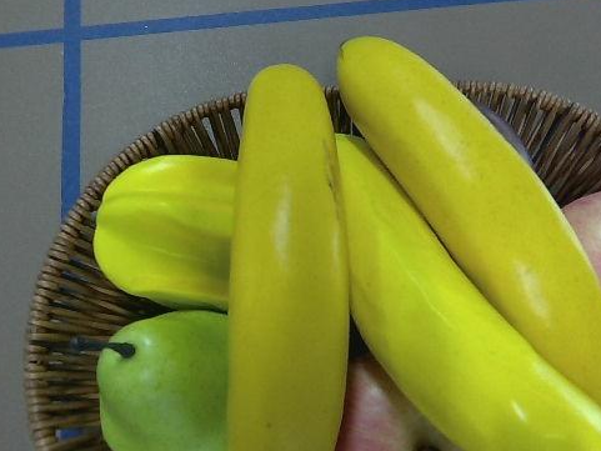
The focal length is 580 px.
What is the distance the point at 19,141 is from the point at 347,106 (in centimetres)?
18.8

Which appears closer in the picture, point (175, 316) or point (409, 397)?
point (409, 397)

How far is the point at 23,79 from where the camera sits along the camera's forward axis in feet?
1.075

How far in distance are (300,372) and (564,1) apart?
31.6cm

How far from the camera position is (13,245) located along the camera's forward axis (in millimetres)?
297

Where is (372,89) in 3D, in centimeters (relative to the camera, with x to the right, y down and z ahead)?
(2.9, -5.5, 23.2)

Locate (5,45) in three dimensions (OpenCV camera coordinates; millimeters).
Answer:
(-174, -106, 334)

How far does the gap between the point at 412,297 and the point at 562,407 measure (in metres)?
0.052

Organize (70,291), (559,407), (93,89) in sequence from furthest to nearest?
(93,89) → (70,291) → (559,407)

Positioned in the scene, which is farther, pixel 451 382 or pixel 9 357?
pixel 9 357

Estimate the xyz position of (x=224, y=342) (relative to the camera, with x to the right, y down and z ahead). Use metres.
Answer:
(-0.029, 0.044, 0.216)

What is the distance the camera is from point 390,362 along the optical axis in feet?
0.622

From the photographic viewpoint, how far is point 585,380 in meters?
0.188

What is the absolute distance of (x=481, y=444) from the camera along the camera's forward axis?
0.173 m

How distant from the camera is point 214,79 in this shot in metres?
0.334

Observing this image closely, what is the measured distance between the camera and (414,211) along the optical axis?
21.7 centimetres

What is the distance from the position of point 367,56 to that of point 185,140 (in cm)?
9.9

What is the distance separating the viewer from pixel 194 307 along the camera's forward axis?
24.3 cm

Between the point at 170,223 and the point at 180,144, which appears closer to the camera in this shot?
the point at 170,223

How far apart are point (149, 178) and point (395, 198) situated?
0.331 ft

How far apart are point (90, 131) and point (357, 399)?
212 millimetres

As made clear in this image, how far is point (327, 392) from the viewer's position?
174 mm

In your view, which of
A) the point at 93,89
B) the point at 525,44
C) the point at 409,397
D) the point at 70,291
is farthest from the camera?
the point at 525,44
